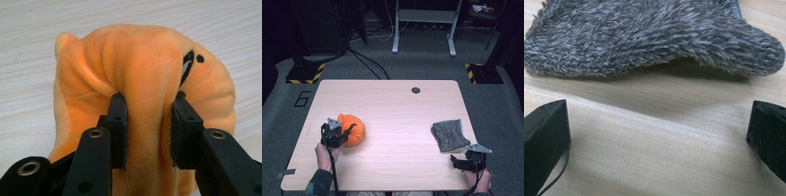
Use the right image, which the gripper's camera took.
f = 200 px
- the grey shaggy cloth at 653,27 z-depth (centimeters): 8.3
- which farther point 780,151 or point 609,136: point 609,136
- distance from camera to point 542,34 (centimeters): 9.6
